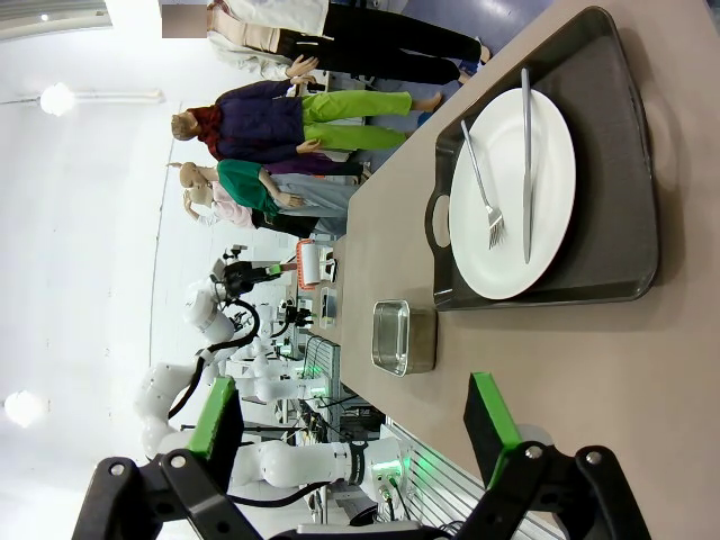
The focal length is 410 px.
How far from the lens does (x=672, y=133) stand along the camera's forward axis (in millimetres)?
258

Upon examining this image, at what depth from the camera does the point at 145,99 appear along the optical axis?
3959mm

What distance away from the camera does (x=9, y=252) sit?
336.1 centimetres

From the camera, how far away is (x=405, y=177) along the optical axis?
85.5 cm

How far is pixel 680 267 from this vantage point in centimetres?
25.4

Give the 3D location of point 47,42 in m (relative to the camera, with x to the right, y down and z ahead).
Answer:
(-3.456, -2.592, 2.948)

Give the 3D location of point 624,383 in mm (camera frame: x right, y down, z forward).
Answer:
(232, 93, 298)

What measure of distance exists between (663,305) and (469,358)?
31.8 cm

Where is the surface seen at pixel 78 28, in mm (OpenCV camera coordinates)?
(-2950, -2591, 2912)

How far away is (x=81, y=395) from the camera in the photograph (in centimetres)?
361.3

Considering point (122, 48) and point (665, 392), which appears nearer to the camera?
point (665, 392)

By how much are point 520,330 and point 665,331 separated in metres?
0.201

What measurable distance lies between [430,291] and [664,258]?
0.449m

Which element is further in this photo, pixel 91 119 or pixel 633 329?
pixel 91 119

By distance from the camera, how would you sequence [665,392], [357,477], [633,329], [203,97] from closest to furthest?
[665,392] < [633,329] < [357,477] < [203,97]

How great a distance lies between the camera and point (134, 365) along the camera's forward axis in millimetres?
3863

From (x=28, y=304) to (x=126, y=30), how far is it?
3.145 metres

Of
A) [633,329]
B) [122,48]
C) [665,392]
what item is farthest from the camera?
[122,48]

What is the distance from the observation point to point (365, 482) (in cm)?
108.0

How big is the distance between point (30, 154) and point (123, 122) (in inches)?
49.03

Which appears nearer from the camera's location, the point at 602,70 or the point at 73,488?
the point at 602,70

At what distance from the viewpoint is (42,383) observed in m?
3.438

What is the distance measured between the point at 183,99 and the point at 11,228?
257.8 centimetres
